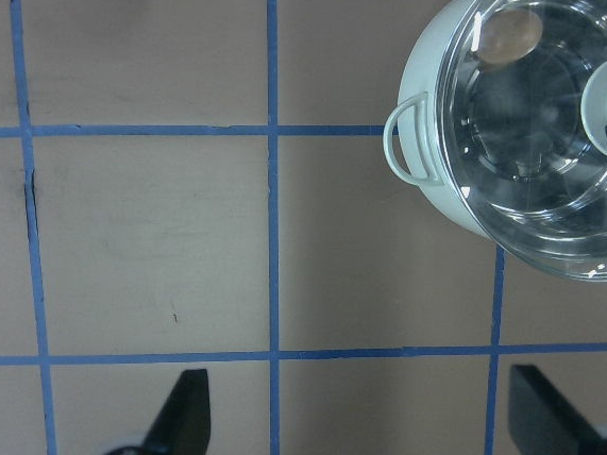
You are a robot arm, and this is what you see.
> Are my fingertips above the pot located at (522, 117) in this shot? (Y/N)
N.
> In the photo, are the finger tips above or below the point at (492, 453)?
Above.
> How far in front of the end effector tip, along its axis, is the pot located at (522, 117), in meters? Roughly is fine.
0.31
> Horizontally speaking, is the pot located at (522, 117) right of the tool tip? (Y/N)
Y.
